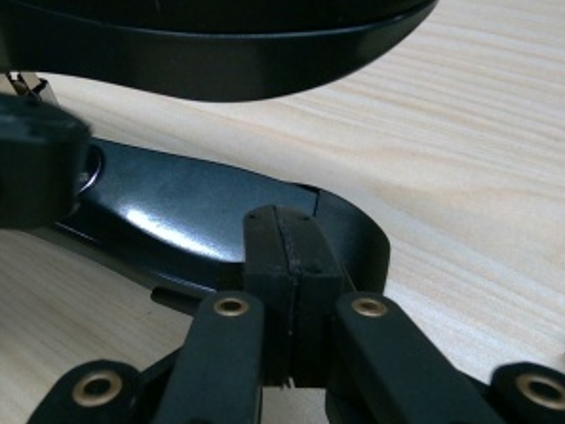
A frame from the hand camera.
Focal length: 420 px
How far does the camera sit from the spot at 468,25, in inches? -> 8.8 inches
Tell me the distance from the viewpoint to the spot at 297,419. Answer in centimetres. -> 10.5 centimetres
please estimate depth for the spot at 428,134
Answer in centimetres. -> 17.2 centimetres
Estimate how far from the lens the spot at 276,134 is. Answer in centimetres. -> 17.1 centimetres
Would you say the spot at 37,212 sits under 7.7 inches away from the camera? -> yep
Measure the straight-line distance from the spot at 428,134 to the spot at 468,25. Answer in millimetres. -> 90 millimetres
